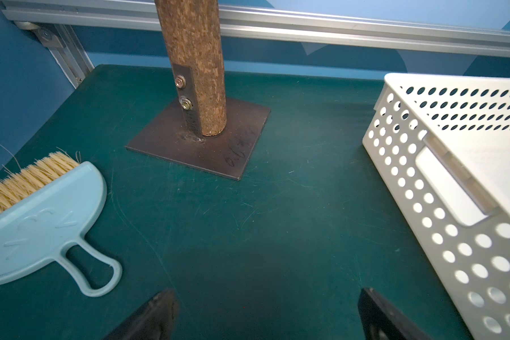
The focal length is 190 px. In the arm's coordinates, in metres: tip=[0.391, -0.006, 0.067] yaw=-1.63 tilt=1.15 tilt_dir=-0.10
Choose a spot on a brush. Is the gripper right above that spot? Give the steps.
Brush: at (44, 218)
Spot straight below the gripper: (262, 310)
Error right in the image ≈ -0.184 m
Error up in the image ≈ 0.059 m
Image right, in the arm's axes = (cos(yaw), sin(yaw)) = (cos(-1.63), sin(-1.63)) = (-0.059, -0.998)
Image up, in the arm's axes = (-sin(yaw), cos(yaw)) = (0.998, -0.059)
Move = error right × image right + error up × image up = -0.184 × (-0.059, -0.998) + 0.059 × (0.998, -0.059) = (0.070, 0.180) m
Target = tip + move = (0.391, -0.006) + (0.070, 0.180) = (0.461, 0.174) m
Length of the move = √(0.070² + 0.180²) = 0.193 m
Lined up (within 0.02 m)? 0.193 ≥ 0.02, so no
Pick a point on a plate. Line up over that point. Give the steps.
Plate: at (200, 140)
Spot straight below the gripper: (262, 310)
Error right in the image ≈ -0.079 m
Error up in the image ≈ 0.164 m
Image right, in the arm's axes = (cos(yaw), sin(yaw)) = (cos(-1.63), sin(-1.63)) = (-0.059, -0.998)
Image up, in the arm's axes = (-sin(yaw), cos(yaw)) = (0.998, -0.059)
Move = error right × image right + error up × image up = -0.079 × (-0.059, -0.998) + 0.164 × (0.998, -0.059) = (0.168, 0.069) m
Target = tip + move = (0.391, -0.006) + (0.168, 0.069) = (0.559, 0.063) m
Length of the move = √(0.168² + 0.069²) = 0.182 m
Lined up before the move (within 0.02 m)? 0.182 ≥ 0.02, so no
